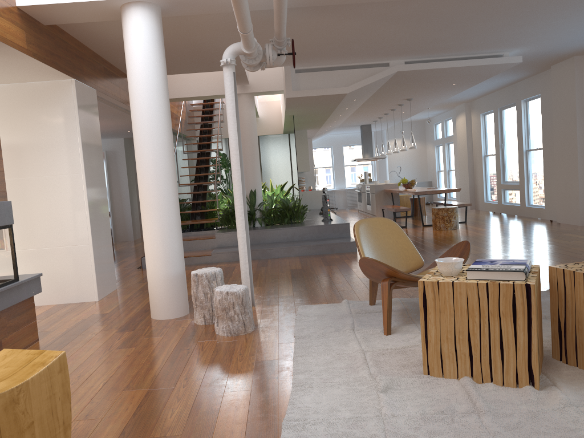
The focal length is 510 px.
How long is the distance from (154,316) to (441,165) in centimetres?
1297

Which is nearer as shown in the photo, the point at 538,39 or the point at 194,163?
the point at 538,39

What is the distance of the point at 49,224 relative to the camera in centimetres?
518

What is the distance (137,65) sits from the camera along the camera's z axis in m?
4.12

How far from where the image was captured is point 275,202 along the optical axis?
28.7 feet

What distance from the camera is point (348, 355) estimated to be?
3.06 metres

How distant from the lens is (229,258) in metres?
7.25

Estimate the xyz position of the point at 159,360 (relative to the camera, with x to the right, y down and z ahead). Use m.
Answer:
(-0.86, 0.91, 3.27)

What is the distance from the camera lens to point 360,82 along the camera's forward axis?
23.7ft

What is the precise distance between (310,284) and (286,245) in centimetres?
217

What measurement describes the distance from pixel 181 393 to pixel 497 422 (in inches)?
61.6

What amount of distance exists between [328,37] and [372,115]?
21.9 feet

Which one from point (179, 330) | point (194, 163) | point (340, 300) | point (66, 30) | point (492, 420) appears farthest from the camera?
point (194, 163)

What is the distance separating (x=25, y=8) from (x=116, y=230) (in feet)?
26.3

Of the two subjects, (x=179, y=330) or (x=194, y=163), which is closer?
(x=179, y=330)

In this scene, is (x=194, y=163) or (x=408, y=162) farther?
(x=408, y=162)

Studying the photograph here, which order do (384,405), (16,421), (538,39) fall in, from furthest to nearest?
(538,39) → (384,405) → (16,421)

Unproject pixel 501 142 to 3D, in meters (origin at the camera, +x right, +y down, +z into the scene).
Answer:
(4.65, -1.70, 11.22)

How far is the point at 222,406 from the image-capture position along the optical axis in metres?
2.50

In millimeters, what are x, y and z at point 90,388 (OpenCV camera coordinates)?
(-1145, 964, 2873)

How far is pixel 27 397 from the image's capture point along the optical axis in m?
1.98

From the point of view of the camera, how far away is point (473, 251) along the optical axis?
21.5ft

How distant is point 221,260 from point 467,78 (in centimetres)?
492
